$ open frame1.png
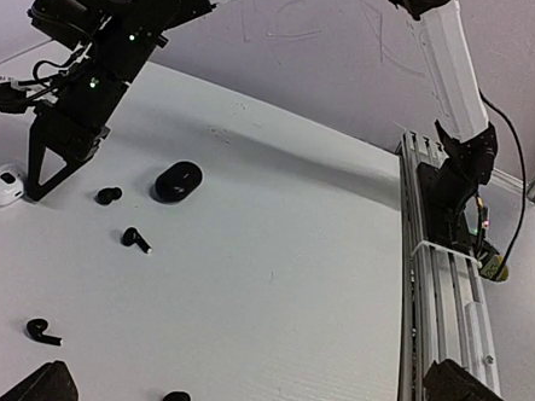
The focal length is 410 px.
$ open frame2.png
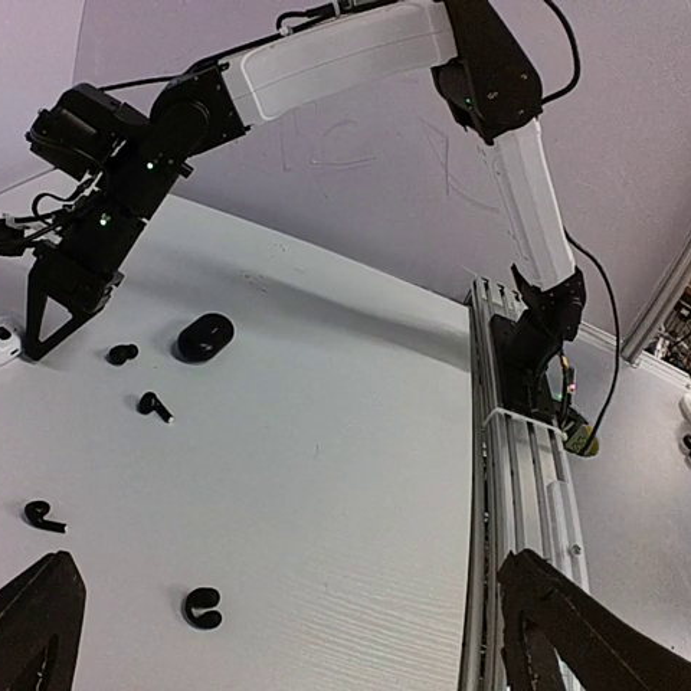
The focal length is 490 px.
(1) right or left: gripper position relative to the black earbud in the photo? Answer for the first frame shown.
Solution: Right
